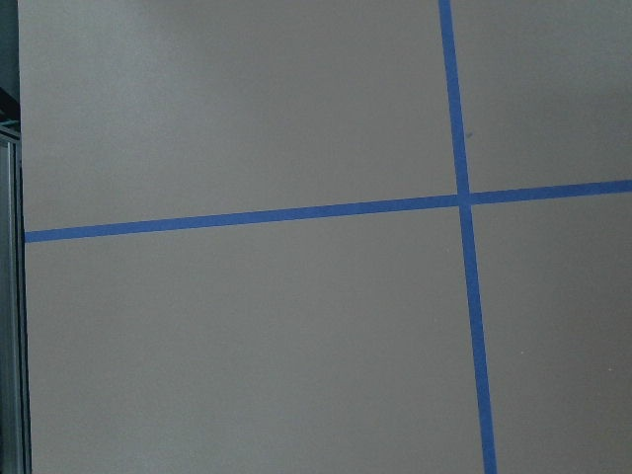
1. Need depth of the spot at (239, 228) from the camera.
41.2 centimeters
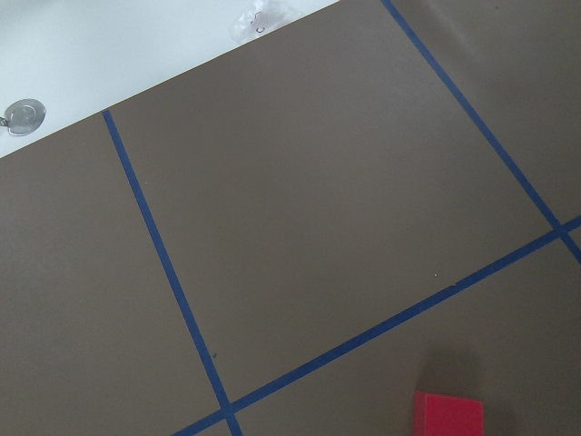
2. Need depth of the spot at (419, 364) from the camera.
43.1 centimeters
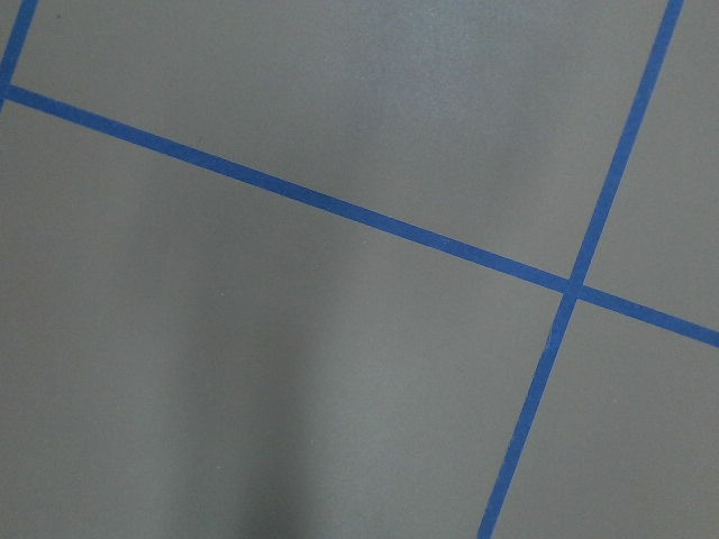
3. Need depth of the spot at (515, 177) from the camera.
35.2 centimeters
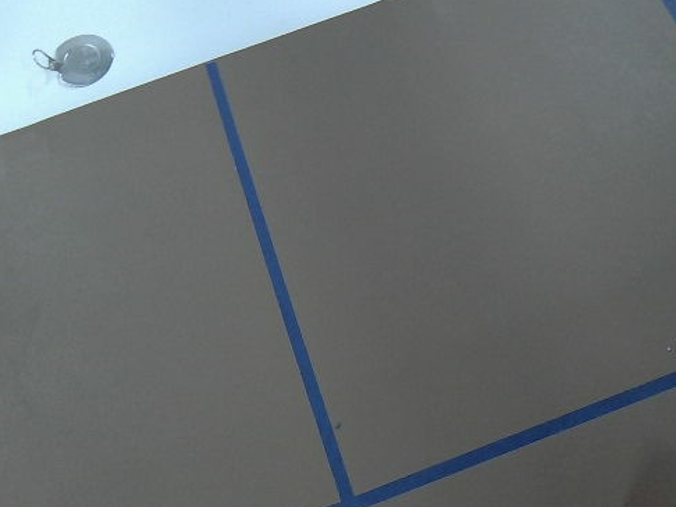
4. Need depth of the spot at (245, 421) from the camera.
49.4 centimeters
